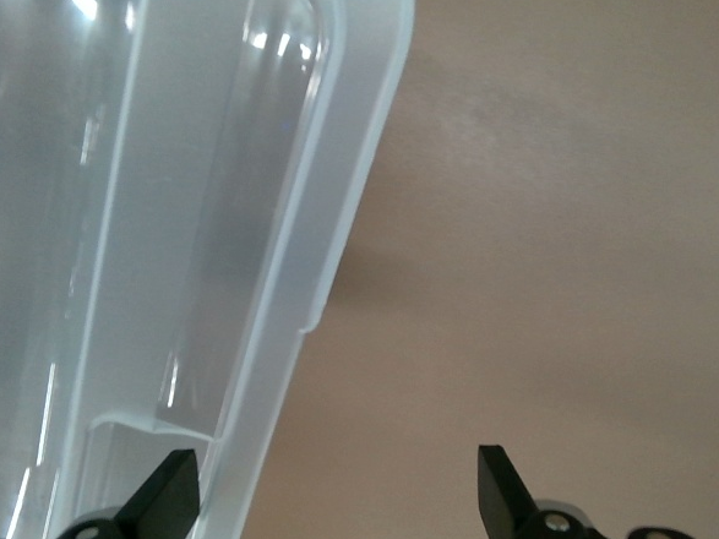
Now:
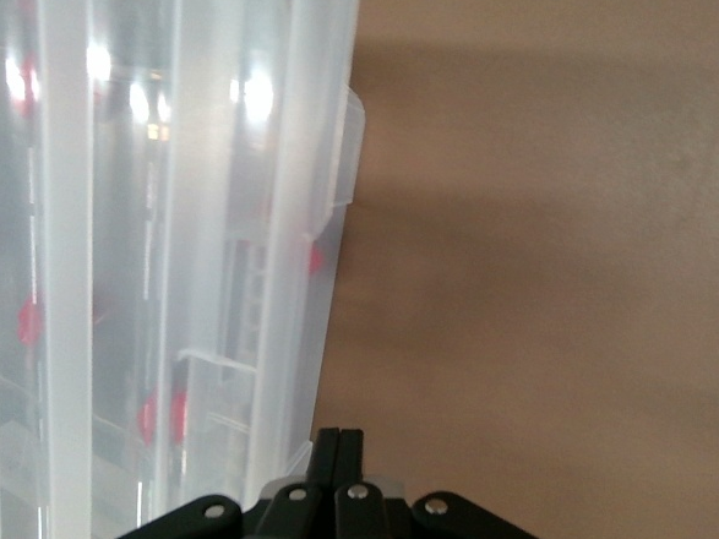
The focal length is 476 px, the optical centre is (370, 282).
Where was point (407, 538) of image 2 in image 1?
on the gripper
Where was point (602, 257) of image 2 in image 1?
[247, 184]
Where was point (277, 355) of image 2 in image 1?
moved
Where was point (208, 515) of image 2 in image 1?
on the gripper
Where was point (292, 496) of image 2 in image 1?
on the gripper
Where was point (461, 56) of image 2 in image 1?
out of view
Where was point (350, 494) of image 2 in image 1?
on the gripper
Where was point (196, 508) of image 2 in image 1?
on the gripper
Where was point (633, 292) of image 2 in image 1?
[273, 219]
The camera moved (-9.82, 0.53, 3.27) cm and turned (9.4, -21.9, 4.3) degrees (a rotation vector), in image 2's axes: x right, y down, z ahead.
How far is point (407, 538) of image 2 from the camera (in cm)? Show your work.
In image 1: it moves with the camera, so can't triangulate
Estimated depth ≈ 10.8 cm
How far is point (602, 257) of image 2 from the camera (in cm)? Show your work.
In image 1: (247, 184)
Lens distortion: small
With the camera's turn undone = (247, 184) rotated by (-9.4, 21.9, -4.3) degrees = (429, 268)
Parallax in x = 429 − 602 = -173 px
Pixels from centre = 429 − 370 = 59 px
Depth = (focal length × move right − pixels from centre × move ahead) ÷ parallax = (476 × (-9.82) − 59 × 3.27) ÷ (-173) = (-4674.32 − 192.93) ÷ (-173) = -4867.25 ÷ (-173) = 28.1 cm
